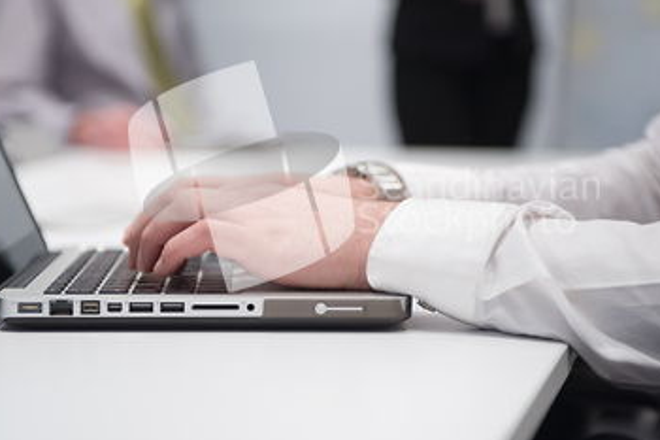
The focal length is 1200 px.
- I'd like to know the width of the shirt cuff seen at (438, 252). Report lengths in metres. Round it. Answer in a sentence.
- The shirt cuff seen at (438, 252) is approximately 0.08 meters in width.
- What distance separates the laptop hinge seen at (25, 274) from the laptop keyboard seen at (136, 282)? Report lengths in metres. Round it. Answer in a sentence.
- Between the laptop hinge seen at (25, 274) and the laptop keyboard seen at (136, 282), the distance is 0.08 meters.
